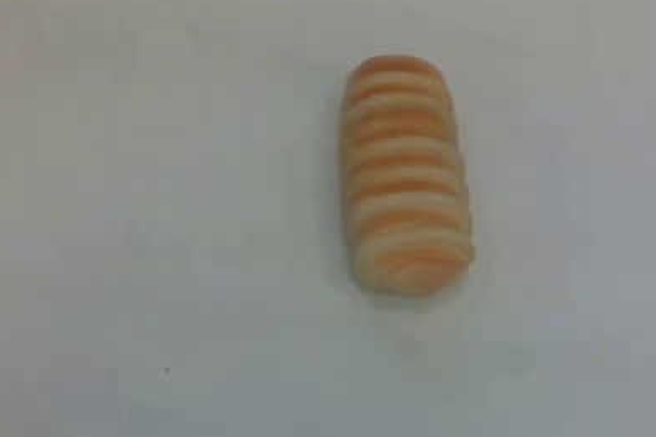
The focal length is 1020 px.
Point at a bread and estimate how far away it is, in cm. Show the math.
Location: (403, 178)
Edge pixels: (340, 184), (464, 170)
Span in the image = √((464 − 340)² + (184 − 170)²) = 125 px
Actual span ≈ 6.3 cm
Depth = focal length × actual span / span in the image = 1020 × 6.3 / 125 = 51.4 cm
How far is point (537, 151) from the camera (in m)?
0.570
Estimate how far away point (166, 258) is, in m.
0.509
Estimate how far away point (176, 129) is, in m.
0.552
